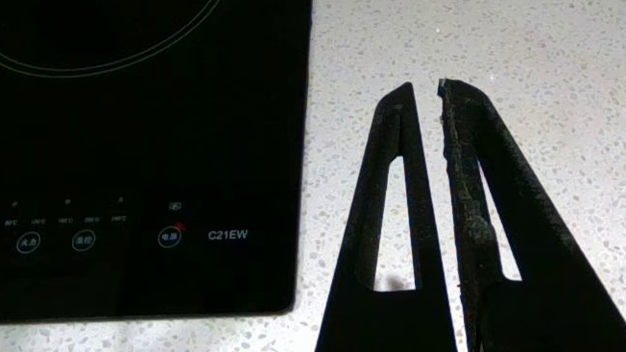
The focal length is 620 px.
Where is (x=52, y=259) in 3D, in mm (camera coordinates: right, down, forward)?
(-135, 42, 346)

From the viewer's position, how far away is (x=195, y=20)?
1.387ft

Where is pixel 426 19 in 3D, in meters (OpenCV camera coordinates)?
(0.076, -0.106, 0.404)

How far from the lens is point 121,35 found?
0.423 meters

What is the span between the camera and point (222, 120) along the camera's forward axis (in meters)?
0.377

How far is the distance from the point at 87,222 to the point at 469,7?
0.889 feet

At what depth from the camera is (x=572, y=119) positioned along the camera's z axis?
0.351 m

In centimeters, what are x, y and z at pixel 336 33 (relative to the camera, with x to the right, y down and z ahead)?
(1.6, -9.6, 40.8)

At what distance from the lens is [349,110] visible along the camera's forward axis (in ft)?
1.229

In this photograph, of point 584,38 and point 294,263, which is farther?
point 584,38

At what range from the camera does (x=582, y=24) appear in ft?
1.266

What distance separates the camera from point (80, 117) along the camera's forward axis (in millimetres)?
392

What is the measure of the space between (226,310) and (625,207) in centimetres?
21.6

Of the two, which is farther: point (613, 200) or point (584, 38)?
point (584, 38)

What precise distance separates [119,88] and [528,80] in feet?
0.838

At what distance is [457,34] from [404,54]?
0.128ft

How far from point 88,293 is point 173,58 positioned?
0.506ft

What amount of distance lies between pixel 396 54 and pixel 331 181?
10.1 centimetres

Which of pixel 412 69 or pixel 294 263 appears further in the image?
pixel 412 69

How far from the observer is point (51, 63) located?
1.370 ft

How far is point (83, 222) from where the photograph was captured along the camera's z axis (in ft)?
1.165
